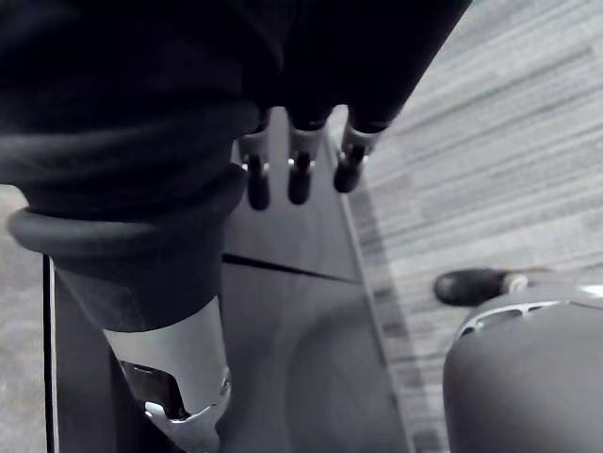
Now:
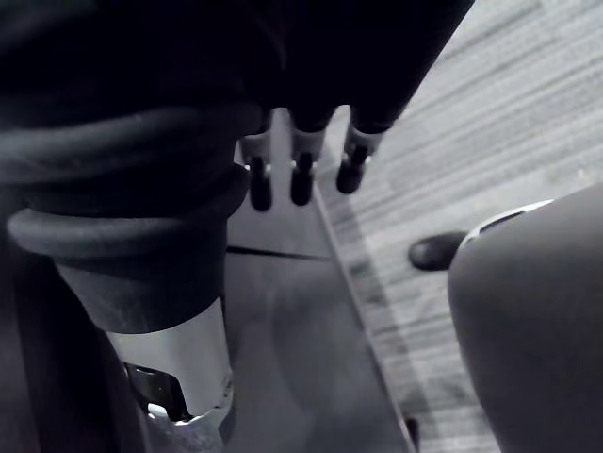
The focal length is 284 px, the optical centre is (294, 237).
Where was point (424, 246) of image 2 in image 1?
[450, 280]
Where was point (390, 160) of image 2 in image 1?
[423, 189]
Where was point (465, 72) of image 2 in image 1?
[508, 109]
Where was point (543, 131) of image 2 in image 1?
[585, 176]
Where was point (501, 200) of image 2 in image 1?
[536, 241]
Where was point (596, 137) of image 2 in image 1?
out of view
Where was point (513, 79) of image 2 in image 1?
[558, 121]
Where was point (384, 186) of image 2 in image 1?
[415, 213]
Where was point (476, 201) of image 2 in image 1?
[509, 239]
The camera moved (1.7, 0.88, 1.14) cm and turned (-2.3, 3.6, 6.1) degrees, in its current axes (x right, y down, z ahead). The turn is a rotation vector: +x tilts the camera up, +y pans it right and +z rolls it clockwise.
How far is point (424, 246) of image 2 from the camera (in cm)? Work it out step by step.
Same point in image 1: (450, 280)
Lens distortion: small
With the camera's turn undone = (450, 280) rotated by (2.3, -3.6, -6.1) degrees = (430, 252)
Shift in x = 430 - 424 = 6 px, too small to triangulate
Depth ≈ 54.1 cm
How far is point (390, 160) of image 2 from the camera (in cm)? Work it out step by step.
Same point in image 1: (423, 189)
Lens distortion: small
With the camera's turn undone = (423, 189) rotated by (2.3, -3.6, -6.1) degrees = (397, 166)
Shift in x = 397 - 390 = 7 px, too small to triangulate
Depth ≈ 57.4 cm
